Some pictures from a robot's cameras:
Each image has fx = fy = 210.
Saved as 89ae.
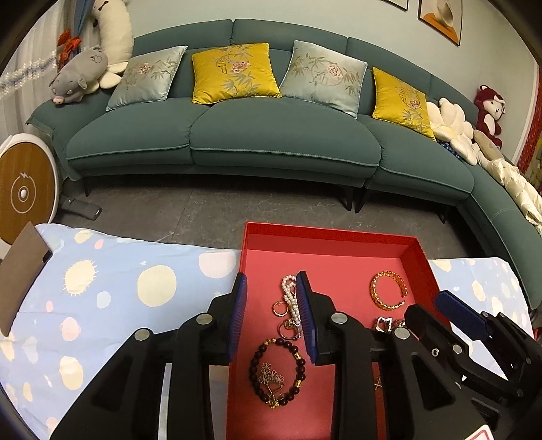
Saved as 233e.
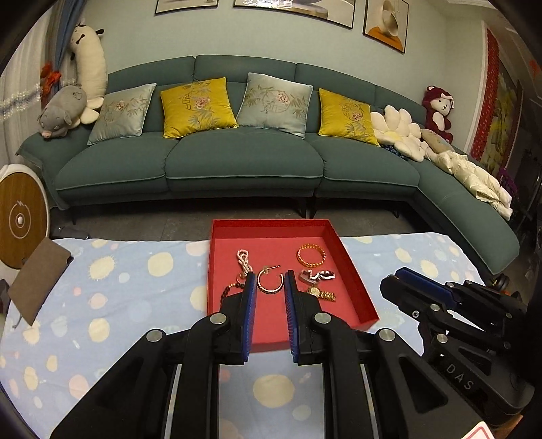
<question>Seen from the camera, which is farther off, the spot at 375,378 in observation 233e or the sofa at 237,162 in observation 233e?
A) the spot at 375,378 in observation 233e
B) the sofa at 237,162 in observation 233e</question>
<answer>B) the sofa at 237,162 in observation 233e</answer>
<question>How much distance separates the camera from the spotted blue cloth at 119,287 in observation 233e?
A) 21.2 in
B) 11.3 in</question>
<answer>B) 11.3 in</answer>
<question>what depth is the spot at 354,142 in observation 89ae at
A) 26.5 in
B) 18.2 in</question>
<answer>A) 26.5 in</answer>
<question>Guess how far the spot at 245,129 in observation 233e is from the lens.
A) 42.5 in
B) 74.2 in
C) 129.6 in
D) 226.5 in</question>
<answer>A) 42.5 in</answer>
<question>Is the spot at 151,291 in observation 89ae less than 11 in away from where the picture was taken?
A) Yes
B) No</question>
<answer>A) Yes</answer>
